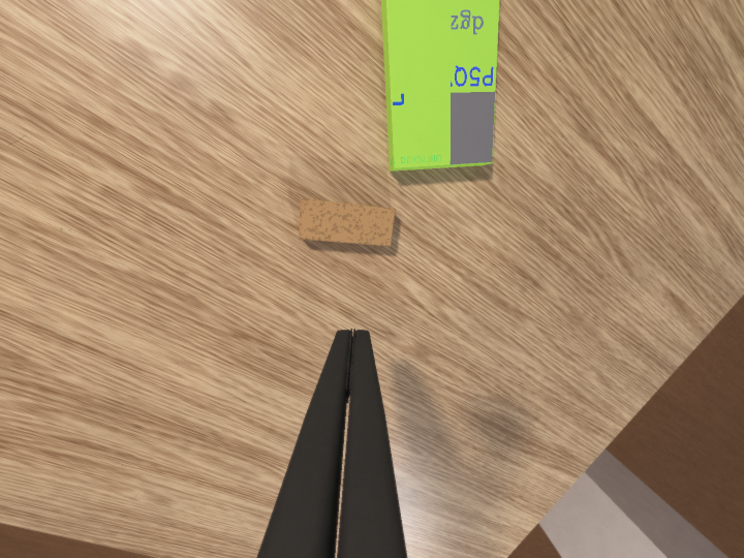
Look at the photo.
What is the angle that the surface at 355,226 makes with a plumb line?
90 degrees

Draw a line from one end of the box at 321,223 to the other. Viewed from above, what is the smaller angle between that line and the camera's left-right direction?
6 degrees

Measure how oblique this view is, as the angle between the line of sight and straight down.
18 degrees

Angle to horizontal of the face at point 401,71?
0 degrees

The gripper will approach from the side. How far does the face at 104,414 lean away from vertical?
90 degrees

